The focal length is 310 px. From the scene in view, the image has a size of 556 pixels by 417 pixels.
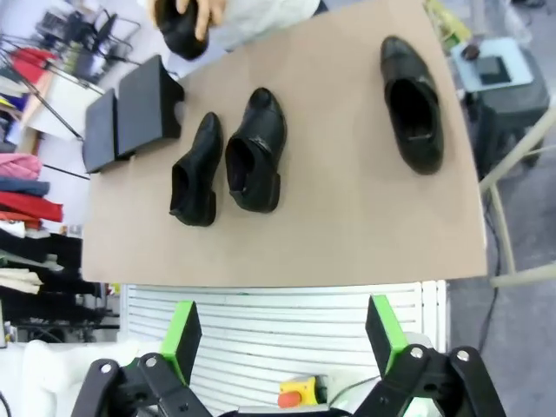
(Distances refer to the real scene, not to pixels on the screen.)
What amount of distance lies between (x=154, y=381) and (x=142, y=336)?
1.027m

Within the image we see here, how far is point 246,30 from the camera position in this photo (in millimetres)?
707

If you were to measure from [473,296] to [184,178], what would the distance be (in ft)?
3.772

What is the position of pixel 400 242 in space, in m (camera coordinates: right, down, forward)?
(0.193, 0.045, 0.471)

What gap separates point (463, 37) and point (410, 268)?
49.40 inches

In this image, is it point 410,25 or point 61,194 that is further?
point 61,194

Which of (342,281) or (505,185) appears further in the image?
(505,185)

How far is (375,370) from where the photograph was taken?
565mm

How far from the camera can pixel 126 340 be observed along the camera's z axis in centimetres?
95.9

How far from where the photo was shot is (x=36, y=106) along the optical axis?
106.22 inches

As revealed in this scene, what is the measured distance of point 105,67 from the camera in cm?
333.7

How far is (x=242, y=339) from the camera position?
74.6 cm

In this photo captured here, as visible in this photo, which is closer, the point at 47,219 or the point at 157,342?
the point at 157,342

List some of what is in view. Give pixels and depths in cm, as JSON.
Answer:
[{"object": "stands", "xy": [148, 108], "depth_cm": 76.7}, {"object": "counter", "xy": [330, 226], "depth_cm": 53.8}]

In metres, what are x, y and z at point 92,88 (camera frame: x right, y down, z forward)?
(-2.046, -1.389, 2.870)

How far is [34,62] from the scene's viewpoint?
2.399 metres

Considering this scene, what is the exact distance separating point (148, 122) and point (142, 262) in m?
0.377

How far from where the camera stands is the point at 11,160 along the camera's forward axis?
1488 millimetres
